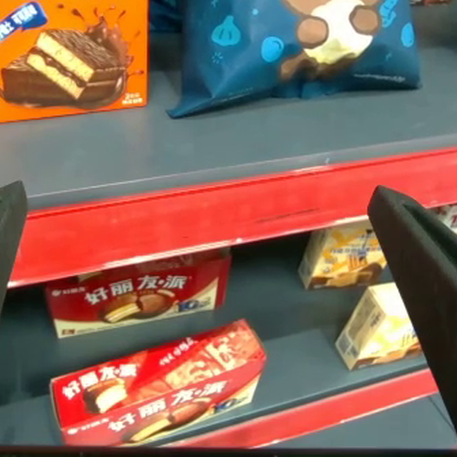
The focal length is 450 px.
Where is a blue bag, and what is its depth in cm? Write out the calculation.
Position in the image: (299, 30)
Endpoints: (183, 42), (410, 14)
Size in the image = √((410 − 183)² + (42 − 14)²) = 229 px
Physical size ≈ 15.7 cm
Depth = focal length × physical size ÷ size in the image = 450 × 15.7 ÷ 229 = 30.9 cm
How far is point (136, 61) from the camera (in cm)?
29.4
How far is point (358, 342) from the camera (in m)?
0.605
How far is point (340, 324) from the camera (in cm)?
68.2
